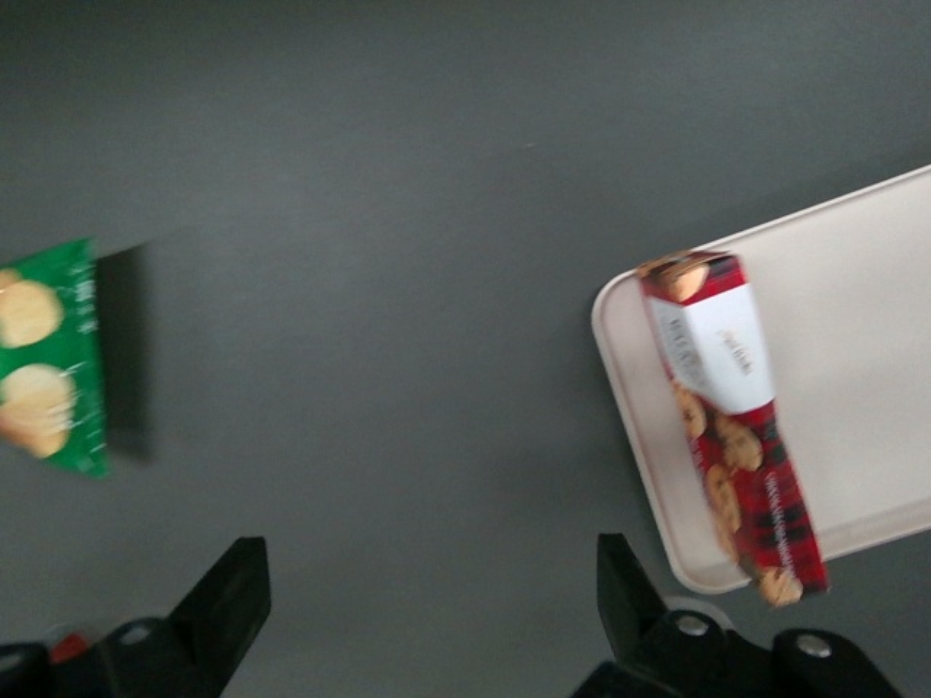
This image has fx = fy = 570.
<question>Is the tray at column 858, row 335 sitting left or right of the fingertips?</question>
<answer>Pretty sure it's right.</answer>
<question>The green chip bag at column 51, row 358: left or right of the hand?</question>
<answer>Looks like left.</answer>
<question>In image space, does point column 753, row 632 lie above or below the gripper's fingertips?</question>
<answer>Point column 753, row 632 appears below the gripper's fingertips in the shot.</answer>
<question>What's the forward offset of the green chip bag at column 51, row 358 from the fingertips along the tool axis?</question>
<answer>Approx. 22.9 cm.</answer>
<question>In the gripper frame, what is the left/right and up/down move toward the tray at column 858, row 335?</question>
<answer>To center the tray at column 858, row 335 on the tool axis, the gripper moves 29.3 cm right and 2.7 cm up.</answer>
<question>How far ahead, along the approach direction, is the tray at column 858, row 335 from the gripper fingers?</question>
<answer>I'd say 24.6 cm.</answer>
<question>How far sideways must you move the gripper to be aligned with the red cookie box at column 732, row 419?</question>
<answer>17.0 cm right to line up with the red cookie box at column 732, row 419.</answer>
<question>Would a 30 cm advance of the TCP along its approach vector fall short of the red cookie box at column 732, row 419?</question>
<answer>nope</answer>
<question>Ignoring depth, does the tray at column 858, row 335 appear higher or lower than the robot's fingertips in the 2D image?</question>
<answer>The tray at column 858, row 335 is higher in the 2D image.</answer>
